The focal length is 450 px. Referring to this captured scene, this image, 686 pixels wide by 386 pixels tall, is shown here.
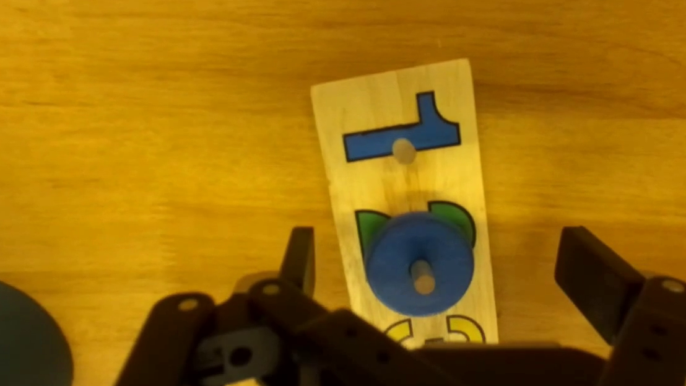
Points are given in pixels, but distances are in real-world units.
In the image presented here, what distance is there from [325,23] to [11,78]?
0.12m

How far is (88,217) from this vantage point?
0.597ft

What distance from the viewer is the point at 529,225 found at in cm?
17.5

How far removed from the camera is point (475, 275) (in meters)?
0.18

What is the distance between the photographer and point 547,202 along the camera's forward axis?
0.17m

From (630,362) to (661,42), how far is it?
127 millimetres

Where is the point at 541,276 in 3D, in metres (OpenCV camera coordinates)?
(0.080, 0.033, 0.180)

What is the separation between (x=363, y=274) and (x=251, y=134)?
69 mm

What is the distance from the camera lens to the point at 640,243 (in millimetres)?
174

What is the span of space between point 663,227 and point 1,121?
0.833ft

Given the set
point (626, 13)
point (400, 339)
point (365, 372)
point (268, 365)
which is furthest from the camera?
point (400, 339)

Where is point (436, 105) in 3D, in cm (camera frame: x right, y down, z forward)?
(3.3, -3.1, 16.0)

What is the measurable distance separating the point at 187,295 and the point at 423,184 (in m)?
0.09

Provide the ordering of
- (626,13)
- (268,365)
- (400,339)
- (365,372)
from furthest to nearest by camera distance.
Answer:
(400,339) > (626,13) > (268,365) > (365,372)

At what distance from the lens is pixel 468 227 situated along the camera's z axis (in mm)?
171

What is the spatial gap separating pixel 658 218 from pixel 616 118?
0.04m

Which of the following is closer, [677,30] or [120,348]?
[677,30]

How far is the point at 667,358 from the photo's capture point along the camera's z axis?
3.19 inches

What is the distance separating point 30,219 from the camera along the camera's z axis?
0.601ft

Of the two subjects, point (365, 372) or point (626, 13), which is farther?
point (626, 13)

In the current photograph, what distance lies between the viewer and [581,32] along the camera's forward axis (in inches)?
6.10

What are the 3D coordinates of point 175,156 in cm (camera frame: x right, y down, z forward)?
(-6.3, -1.4, 17.4)

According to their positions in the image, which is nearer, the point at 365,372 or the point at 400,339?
the point at 365,372
